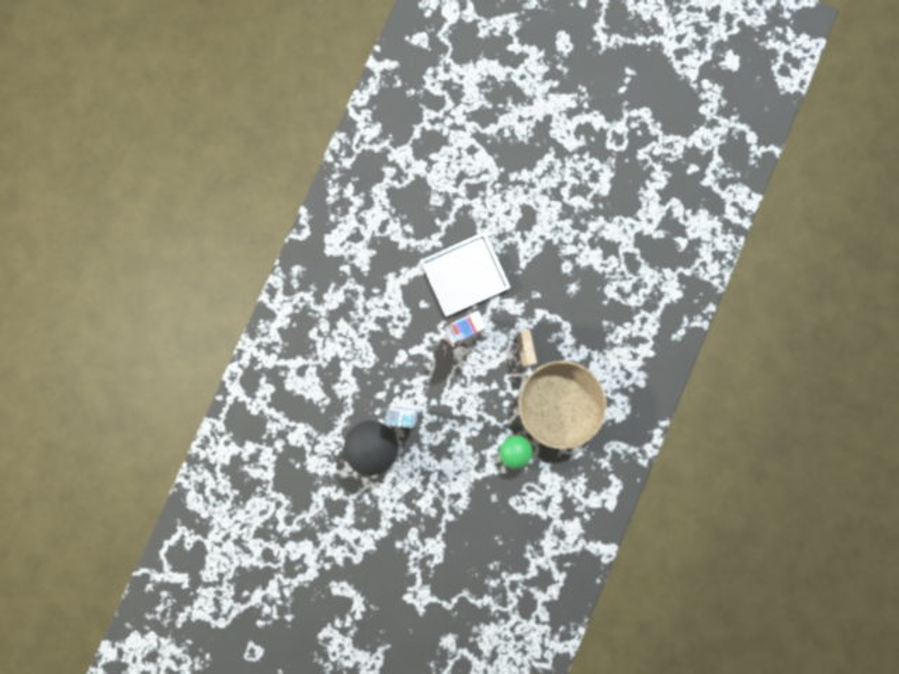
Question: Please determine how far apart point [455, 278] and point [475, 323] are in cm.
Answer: 11.0

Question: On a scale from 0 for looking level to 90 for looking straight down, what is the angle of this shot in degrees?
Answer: 86

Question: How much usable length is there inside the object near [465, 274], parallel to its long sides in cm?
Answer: 8.4

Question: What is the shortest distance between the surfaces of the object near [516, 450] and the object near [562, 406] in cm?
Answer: 1.0

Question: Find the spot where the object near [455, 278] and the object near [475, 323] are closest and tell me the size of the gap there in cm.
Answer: 1.8

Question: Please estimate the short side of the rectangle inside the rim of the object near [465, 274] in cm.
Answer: 7.3

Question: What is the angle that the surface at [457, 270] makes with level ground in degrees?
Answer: 0

